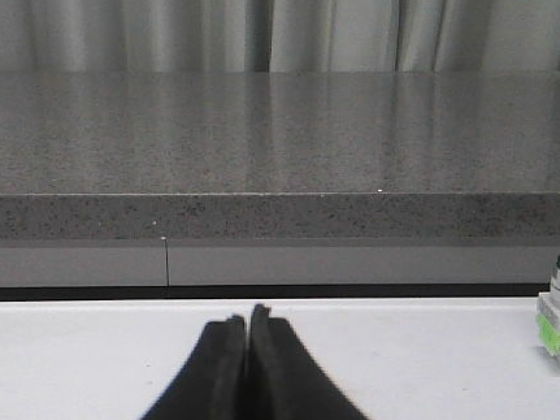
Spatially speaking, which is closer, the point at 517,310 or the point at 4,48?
the point at 517,310

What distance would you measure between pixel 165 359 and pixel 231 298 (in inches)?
4.18

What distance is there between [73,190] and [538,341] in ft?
1.240

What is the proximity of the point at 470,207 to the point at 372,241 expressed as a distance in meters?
0.082

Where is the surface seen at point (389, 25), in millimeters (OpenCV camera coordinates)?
(182, -309, 1086)

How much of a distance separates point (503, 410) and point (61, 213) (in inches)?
13.77

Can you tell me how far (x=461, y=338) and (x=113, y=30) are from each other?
85.2 cm

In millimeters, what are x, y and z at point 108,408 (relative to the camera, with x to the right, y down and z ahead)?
(-110, 127, 403)

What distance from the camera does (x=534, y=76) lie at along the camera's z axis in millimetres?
1060

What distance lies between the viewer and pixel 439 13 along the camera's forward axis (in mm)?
1096

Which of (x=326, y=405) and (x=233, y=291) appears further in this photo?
(x=233, y=291)

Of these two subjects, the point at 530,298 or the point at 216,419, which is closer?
the point at 216,419

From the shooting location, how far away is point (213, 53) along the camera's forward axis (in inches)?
44.38

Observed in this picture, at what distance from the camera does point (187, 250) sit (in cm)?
53.1

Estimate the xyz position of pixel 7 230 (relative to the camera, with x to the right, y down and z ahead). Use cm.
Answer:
(-21.9, 1.7, 50.4)

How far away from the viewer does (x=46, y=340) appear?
1.563ft

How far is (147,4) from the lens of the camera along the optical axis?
1.078 m

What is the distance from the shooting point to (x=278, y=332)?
0.379 feet

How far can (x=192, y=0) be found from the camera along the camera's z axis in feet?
3.591

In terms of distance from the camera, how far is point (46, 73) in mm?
1082

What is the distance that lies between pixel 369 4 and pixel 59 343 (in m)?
0.809

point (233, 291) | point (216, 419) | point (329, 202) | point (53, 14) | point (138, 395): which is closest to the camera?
point (216, 419)

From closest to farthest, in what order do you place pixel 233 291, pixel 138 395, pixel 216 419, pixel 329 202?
pixel 216 419
pixel 138 395
pixel 329 202
pixel 233 291
